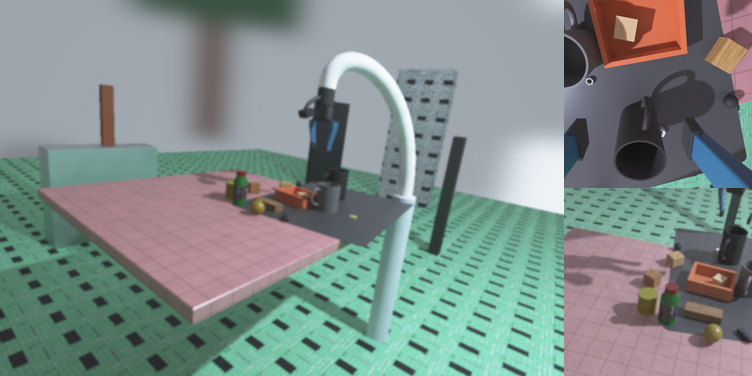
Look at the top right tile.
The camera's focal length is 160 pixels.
Range to the nut near (588,83)? Measure in cm. Just the number.
Answer: 28.5
Depth reading at the ball near (730,101)? Measure in cm. Just the number.
Answer: 31.4
Depth check: is the mug near (639,153) in front of the block near (625,28) from the camera's point of view? (Y/N)
Answer: N.
In this picture, how far from the camera is point (569,43)? Measure in cm. Just the number.
Answer: 25.3
